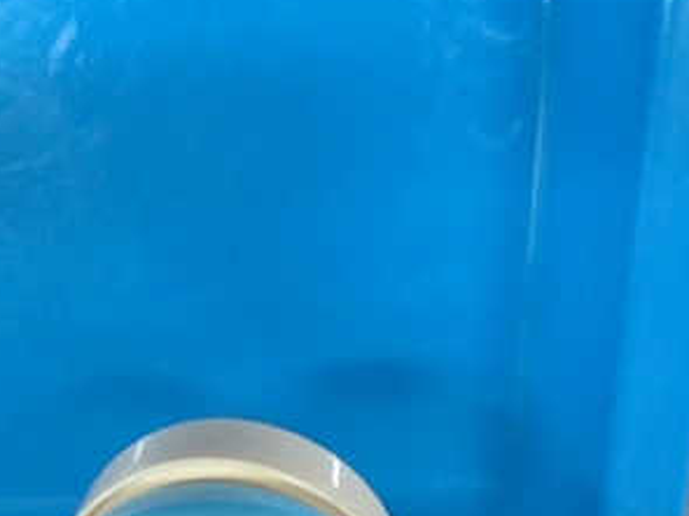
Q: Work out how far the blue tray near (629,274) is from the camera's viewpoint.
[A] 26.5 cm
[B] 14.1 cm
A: B
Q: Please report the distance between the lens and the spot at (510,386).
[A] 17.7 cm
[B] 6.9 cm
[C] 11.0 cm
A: A
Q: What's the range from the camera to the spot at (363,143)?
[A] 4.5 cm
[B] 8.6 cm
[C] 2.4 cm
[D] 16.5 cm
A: D
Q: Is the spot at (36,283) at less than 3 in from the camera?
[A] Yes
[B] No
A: B
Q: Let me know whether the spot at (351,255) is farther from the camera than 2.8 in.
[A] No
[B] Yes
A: B
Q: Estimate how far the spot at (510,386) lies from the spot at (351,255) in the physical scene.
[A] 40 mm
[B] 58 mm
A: A
